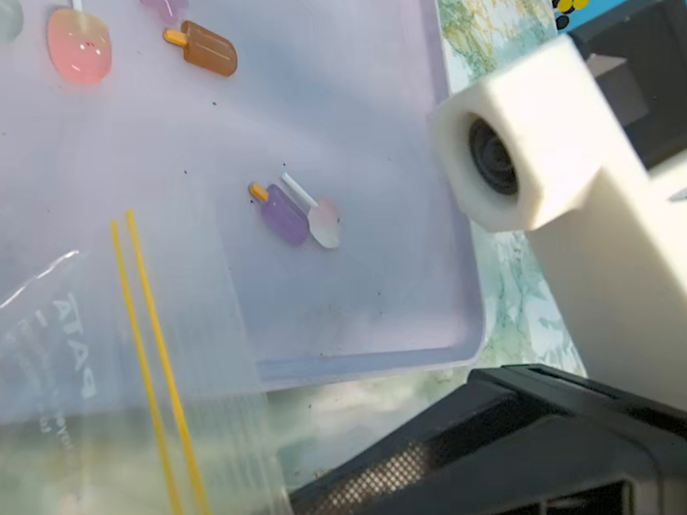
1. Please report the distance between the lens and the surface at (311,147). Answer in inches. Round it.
Somewhere near 11 in.
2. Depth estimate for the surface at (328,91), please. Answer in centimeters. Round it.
29 cm, roughly.
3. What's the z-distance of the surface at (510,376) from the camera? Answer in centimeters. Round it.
Roughly 16 cm.
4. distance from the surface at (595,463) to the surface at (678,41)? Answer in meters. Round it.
Looks like 0.08 m.
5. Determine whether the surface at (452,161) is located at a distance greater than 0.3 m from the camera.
No
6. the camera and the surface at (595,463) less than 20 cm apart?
Yes
